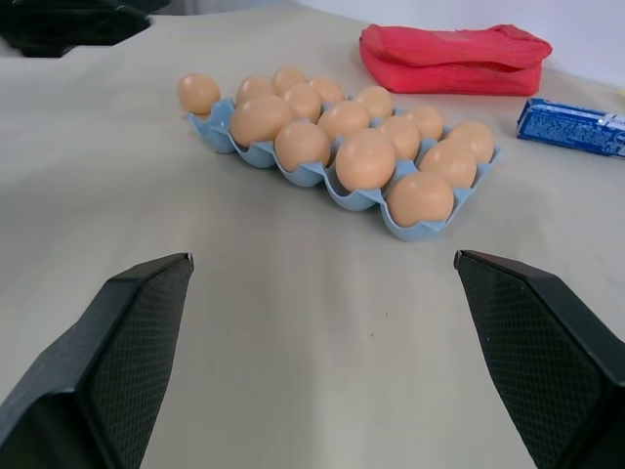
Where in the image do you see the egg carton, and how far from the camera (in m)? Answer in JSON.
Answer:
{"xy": [354, 198], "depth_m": 0.267}

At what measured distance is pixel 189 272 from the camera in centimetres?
10.3

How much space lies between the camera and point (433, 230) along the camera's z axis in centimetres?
24.3

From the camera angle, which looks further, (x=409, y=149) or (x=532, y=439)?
(x=409, y=149)

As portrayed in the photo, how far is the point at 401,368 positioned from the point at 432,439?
3.5 cm

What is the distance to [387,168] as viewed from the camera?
265 mm

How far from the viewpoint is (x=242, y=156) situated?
0.319 m

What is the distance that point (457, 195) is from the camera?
0.264m

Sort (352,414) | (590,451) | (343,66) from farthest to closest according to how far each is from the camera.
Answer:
(343,66), (352,414), (590,451)

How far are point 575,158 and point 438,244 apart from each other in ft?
0.791

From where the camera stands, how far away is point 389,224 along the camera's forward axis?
261 mm

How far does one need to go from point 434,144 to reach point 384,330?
0.561 ft

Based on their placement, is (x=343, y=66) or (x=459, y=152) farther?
(x=343, y=66)

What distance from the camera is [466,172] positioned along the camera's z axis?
11.00 inches

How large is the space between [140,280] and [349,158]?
209 mm

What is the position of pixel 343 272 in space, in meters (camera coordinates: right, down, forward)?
(0.024, 0.025, 0.248)

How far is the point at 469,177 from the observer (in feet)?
0.921

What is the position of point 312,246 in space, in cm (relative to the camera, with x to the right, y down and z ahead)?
(0.4, 0.9, 26.5)
